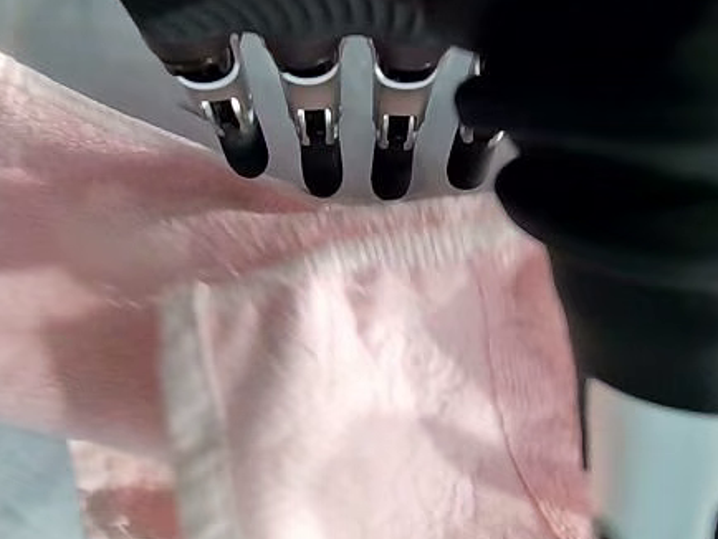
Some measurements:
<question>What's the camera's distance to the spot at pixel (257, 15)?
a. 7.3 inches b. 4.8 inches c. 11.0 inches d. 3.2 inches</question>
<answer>d. 3.2 inches</answer>
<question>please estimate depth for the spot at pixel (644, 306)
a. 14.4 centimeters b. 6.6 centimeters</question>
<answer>b. 6.6 centimeters</answer>
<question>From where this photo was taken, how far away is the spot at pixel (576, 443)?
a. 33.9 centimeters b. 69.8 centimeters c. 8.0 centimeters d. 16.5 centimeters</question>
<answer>d. 16.5 centimeters</answer>
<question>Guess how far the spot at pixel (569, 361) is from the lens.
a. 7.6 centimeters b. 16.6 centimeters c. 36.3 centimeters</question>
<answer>b. 16.6 centimeters</answer>
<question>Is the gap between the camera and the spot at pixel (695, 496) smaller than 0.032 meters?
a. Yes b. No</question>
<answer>b. No</answer>
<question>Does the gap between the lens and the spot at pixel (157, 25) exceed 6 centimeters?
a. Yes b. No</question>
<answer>a. Yes</answer>
